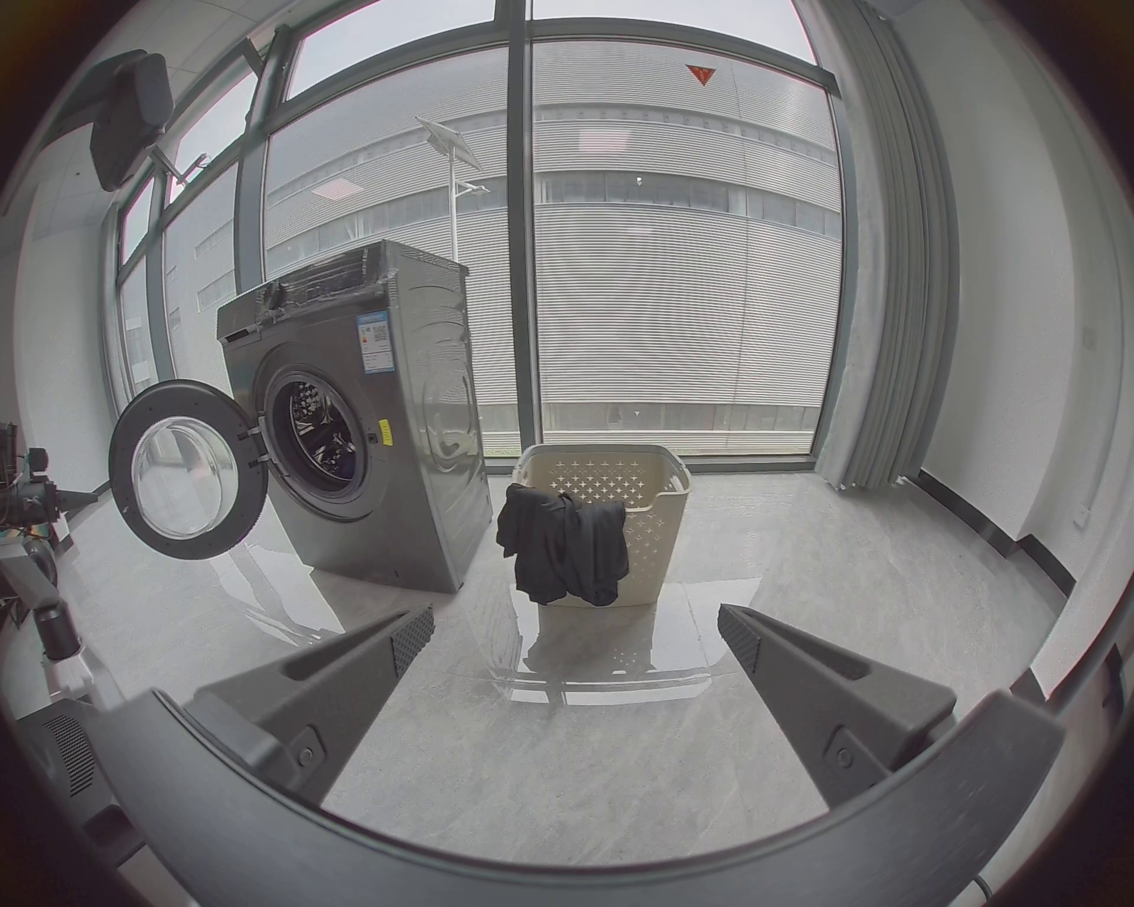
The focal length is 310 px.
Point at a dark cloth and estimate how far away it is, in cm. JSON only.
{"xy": [569, 546], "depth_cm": 56.6}
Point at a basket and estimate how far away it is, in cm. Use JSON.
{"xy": [644, 477], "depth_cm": 83.3}
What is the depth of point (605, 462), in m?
0.826
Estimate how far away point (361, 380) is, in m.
0.520
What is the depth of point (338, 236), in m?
1.022
